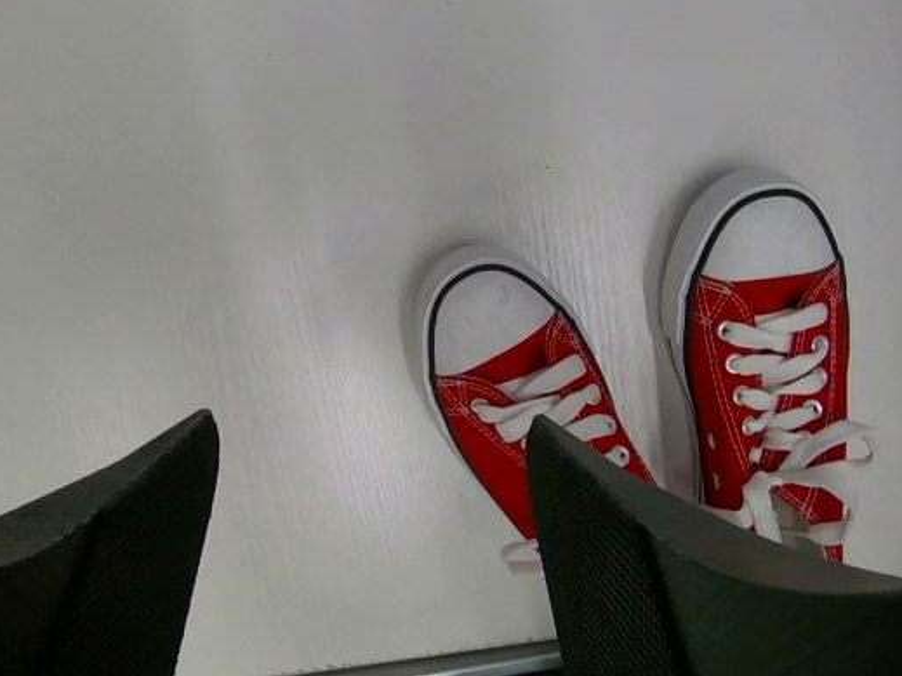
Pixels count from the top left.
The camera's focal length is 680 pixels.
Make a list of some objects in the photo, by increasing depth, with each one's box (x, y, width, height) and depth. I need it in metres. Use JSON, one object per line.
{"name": "red canvas sneaker", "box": [660, 170, 214, 391], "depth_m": 0.326}
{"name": "red canvas sneaker", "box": [412, 247, 240, 325], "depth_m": 0.332}

